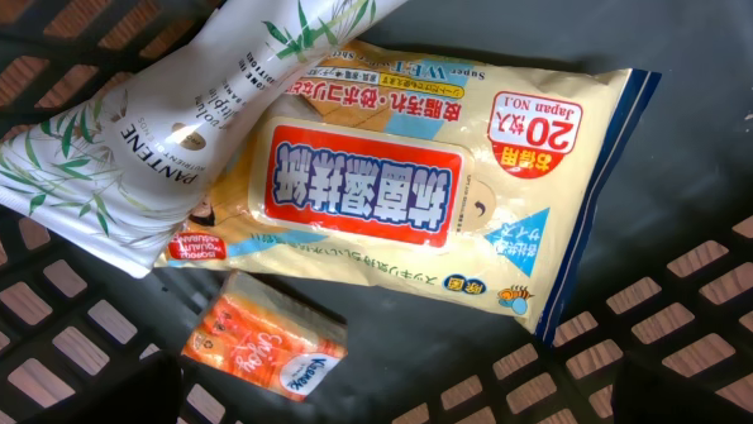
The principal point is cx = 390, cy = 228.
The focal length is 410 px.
Determine where the white leaf-printed pouch lies with respect to the gripper's fingertips, reporting x, y, z in meters with camera axes x right, y down, z forward.
-0.072, -0.072, 0.042
